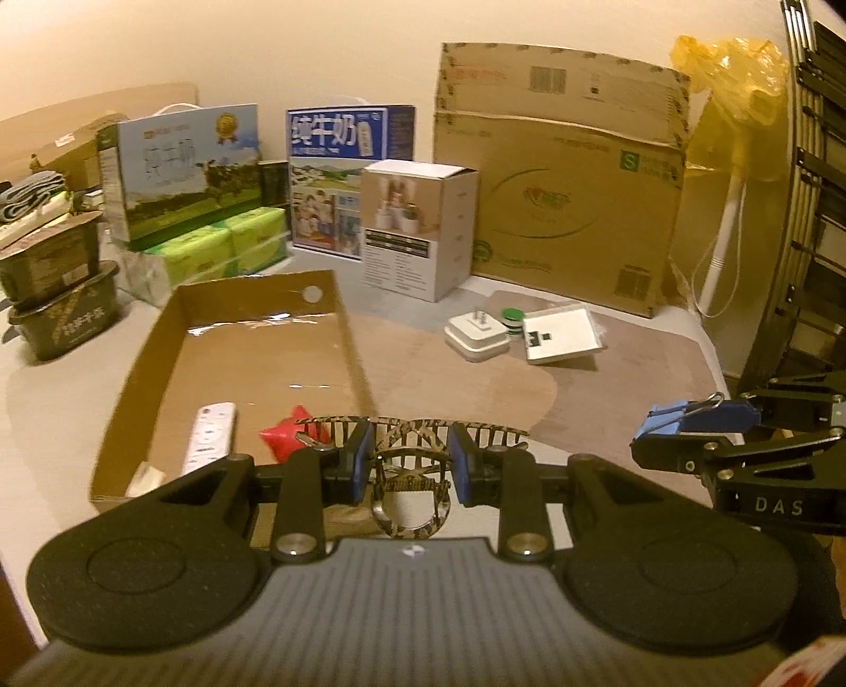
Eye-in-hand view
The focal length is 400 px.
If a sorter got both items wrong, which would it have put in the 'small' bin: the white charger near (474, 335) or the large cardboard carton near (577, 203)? the large cardboard carton
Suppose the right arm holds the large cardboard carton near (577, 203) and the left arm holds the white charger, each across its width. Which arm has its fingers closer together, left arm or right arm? left arm
